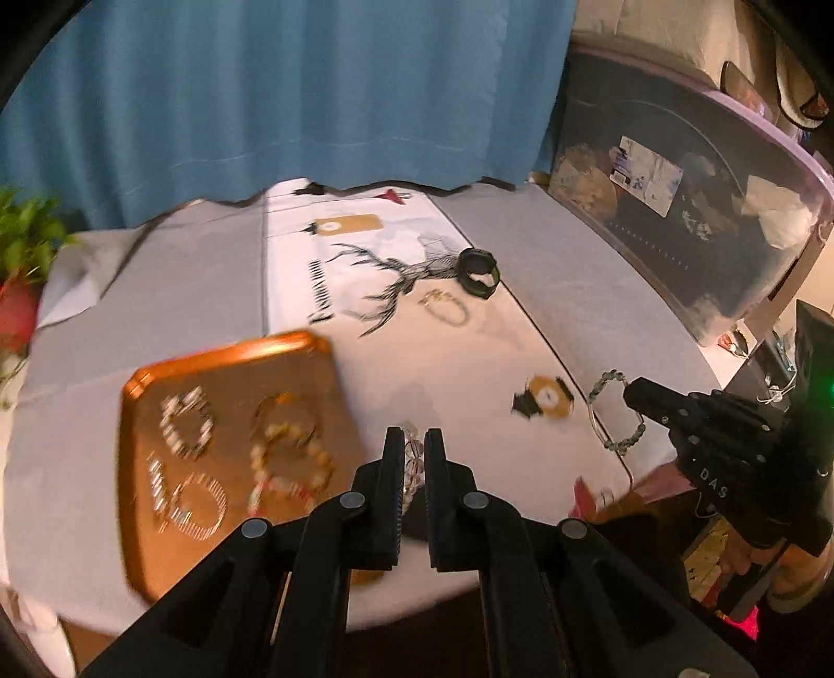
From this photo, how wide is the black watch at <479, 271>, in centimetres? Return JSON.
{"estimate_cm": 6.5}
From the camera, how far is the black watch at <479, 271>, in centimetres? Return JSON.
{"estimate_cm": 41.2}
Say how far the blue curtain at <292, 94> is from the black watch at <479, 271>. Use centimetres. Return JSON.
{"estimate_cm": 47.5}
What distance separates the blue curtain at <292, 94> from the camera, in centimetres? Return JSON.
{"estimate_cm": 40.8}
